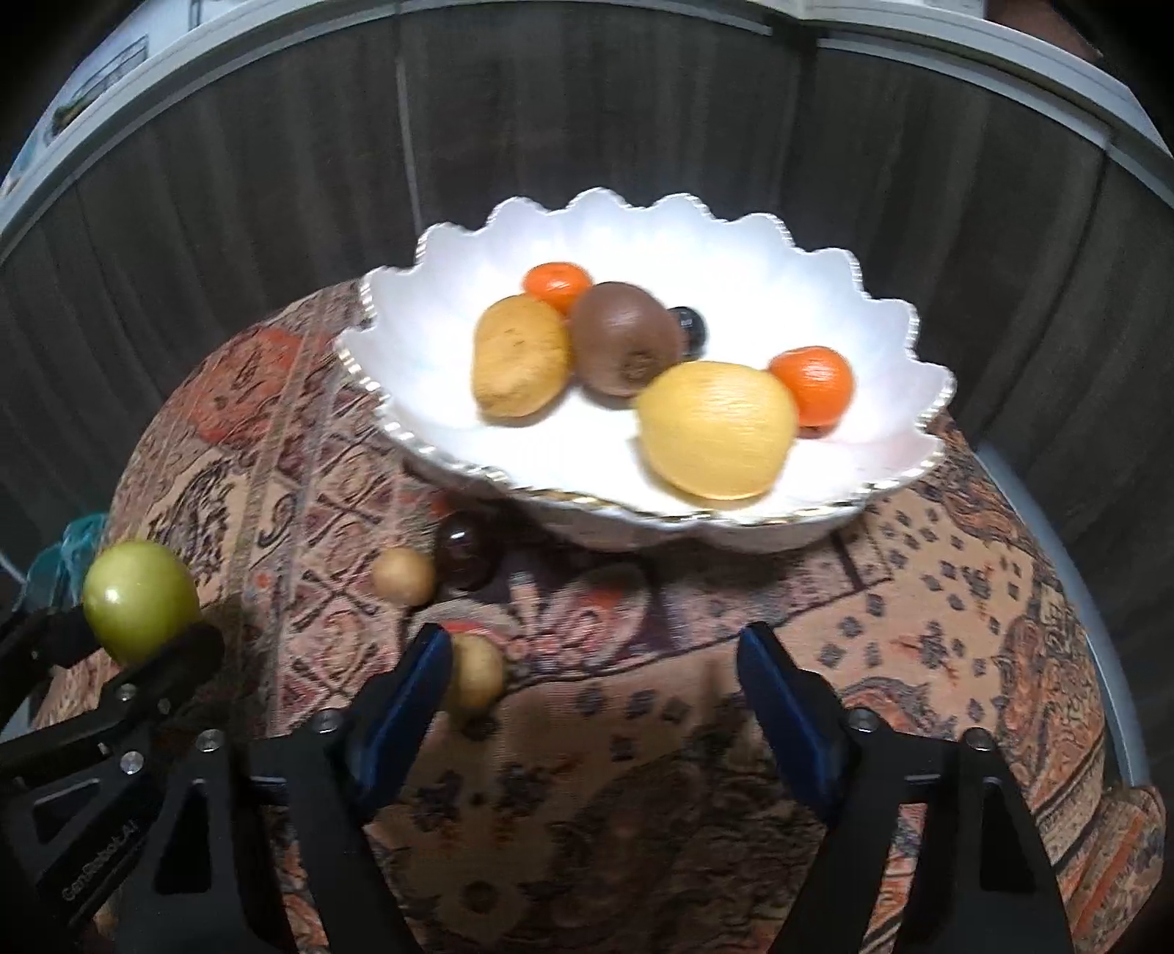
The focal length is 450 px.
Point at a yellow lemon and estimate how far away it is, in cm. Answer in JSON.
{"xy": [719, 428], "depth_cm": 14.8}
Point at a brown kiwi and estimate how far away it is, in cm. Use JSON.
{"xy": [625, 336], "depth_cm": 18.6}
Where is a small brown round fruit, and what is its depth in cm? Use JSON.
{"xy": [401, 574], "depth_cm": 14.7}
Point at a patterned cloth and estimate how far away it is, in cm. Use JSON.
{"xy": [617, 809], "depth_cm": 11.7}
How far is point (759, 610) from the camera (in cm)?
16.1
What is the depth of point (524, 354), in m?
0.192
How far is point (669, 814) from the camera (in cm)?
11.6
